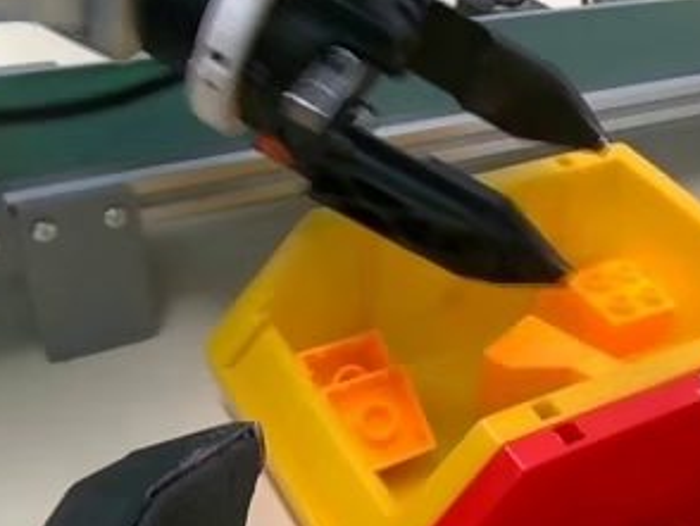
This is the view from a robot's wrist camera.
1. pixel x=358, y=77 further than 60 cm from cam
No
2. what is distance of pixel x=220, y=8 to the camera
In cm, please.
25.8 cm
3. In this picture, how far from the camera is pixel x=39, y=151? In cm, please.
34.9 cm
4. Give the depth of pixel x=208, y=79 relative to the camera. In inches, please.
10.5 in
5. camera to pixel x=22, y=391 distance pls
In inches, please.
13.8 in
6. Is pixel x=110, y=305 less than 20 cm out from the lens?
No
